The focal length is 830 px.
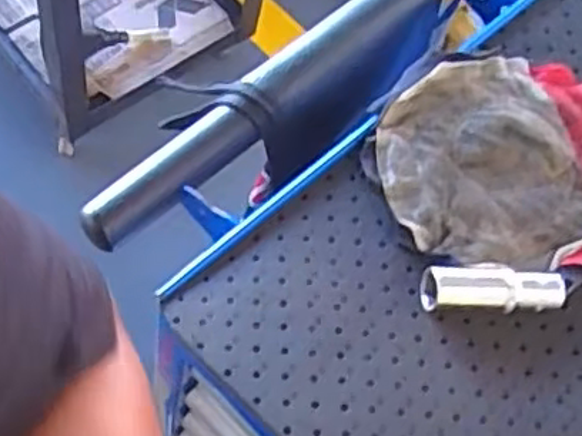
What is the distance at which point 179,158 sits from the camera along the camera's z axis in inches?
22.56

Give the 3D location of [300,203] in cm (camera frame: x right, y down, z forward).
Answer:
(0.3, -0.9, 54.0)

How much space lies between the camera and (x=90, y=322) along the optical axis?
0.296 metres

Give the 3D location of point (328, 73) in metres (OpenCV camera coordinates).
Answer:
(0.023, -0.104, 0.627)

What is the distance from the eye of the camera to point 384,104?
0.575m

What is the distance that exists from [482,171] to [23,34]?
1322 mm

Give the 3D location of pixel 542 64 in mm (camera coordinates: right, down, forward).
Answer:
(168, -104, 618)

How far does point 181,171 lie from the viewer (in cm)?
57.5

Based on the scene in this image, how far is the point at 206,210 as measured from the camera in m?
0.575

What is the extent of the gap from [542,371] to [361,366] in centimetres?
11.1

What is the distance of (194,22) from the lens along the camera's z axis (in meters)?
1.727

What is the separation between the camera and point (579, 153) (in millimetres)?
588

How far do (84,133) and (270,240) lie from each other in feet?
3.763

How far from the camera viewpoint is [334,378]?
471 mm

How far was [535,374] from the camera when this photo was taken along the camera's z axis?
1.666ft

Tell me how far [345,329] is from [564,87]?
0.244 metres
